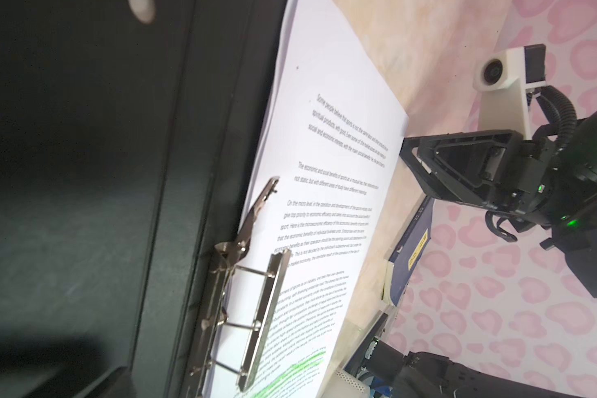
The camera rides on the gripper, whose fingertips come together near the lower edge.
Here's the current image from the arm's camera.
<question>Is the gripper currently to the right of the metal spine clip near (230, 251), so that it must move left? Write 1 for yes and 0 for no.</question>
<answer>1</answer>
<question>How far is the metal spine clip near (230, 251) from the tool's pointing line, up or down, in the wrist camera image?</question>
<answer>up: 0.8 in</answer>
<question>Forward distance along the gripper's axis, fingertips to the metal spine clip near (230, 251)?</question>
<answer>1.9 in</answer>
